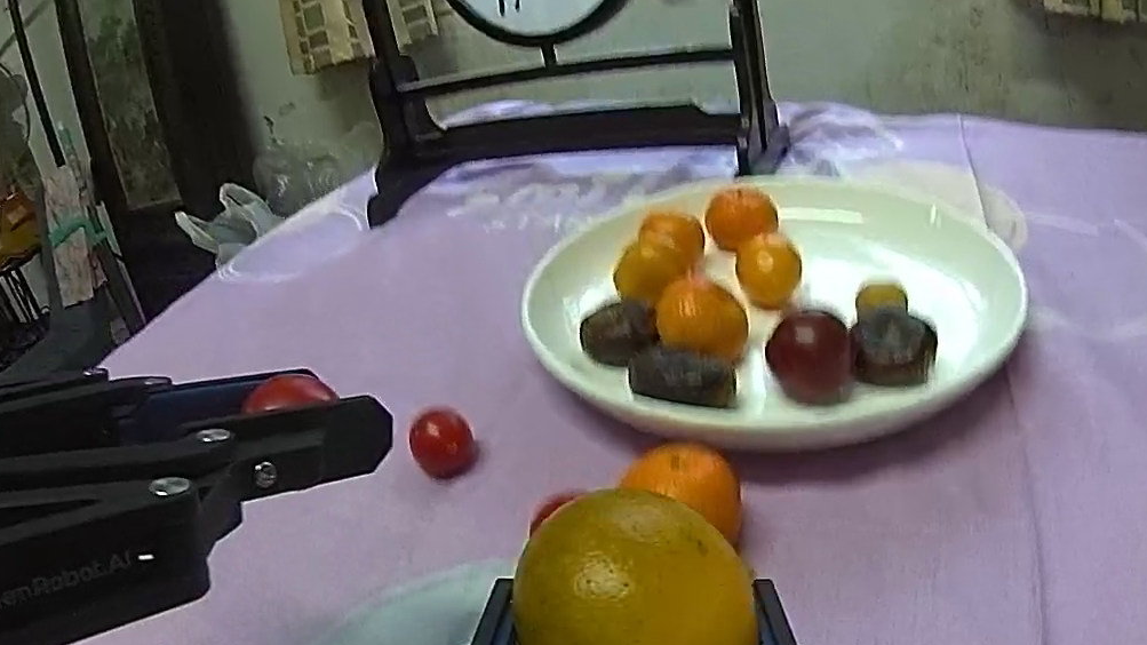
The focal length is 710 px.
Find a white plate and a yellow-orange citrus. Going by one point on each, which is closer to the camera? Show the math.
White plate: pixel (988, 350), depth ≈ 27.9 cm
Yellow-orange citrus: pixel (636, 613), depth ≈ 9.6 cm
Compare the depths: 9.6 < 27.9
Closer: yellow-orange citrus
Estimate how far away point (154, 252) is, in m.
1.546
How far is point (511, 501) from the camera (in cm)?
29.2
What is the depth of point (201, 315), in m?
0.498
